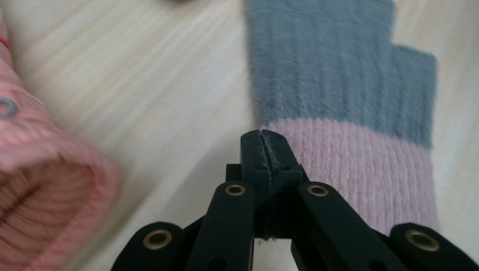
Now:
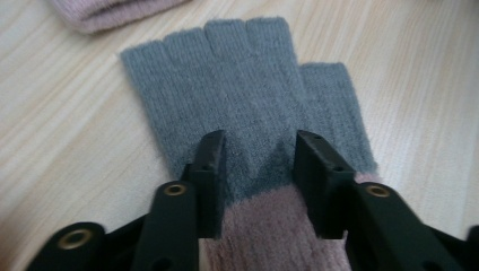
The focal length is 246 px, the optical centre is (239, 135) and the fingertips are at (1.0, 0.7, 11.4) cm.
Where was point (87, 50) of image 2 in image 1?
[173, 13]
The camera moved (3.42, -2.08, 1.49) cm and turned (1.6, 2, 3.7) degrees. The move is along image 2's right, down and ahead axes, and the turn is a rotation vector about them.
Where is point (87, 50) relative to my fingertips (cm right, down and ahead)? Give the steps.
Match in image 1: (173, 13)
Lens distortion: small
Corrected for the turn = (173, 13) rotated by (-1.6, -2, -3.7) degrees = (157, 25)
Parallax in x = 157 - 87 = 70 px
Pixels from centre = 157 - 239 = -82 px
Depth = (focal length * move right - pixels from centre * move ahead) / parallax = (246 * 3.42 - (-82) * 1.49) / 70 = (841.32 - (-122.18)) / 70 = 963.5 / 70 = 13.8 cm
Right of the camera ~ -8.6 cm
Down from the camera ~ -4.9 cm
Offset = (right, down, depth) - fingertips = (-8.6, -4.9, 13.8) - (1.0, 0.7, 11.4) = (-9.6, -5.6, 2.4) cm
Between the fingers? no
